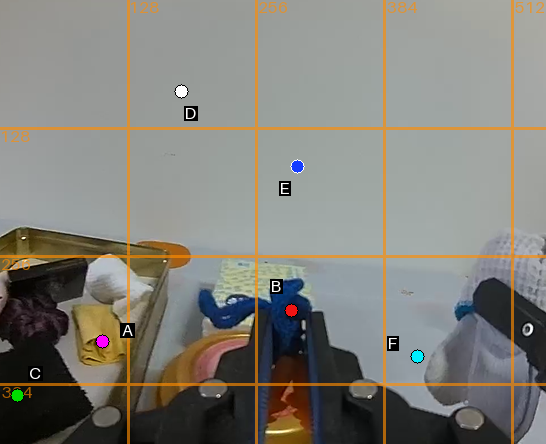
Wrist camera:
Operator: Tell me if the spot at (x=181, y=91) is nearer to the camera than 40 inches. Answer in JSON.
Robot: {"estimate": true}
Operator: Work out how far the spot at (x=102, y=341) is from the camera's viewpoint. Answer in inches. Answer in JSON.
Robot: {"estimate_in": 8.9}
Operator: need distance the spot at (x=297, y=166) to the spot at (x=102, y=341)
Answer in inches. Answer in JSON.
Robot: {"estimate_in": 14.7}
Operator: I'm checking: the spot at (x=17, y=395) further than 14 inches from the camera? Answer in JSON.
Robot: {"estimate": false}
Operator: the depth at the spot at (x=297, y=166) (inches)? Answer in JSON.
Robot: {"estimate_in": 20.2}
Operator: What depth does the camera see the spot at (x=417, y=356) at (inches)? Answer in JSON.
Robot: {"estimate_in": 12.6}
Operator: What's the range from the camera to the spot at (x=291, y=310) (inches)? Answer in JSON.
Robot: {"estimate_in": 4.6}
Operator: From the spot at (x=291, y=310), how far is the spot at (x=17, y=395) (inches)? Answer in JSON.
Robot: {"estimate_in": 7.0}
